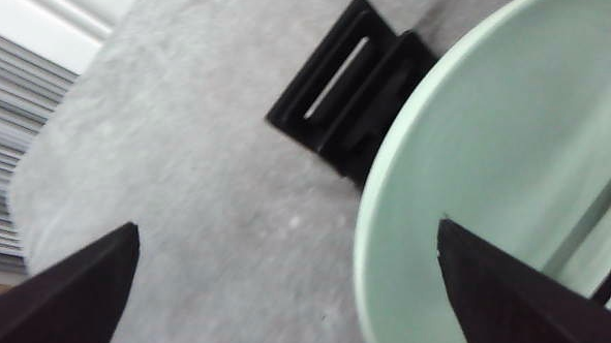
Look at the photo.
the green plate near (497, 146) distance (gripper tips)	113 mm.
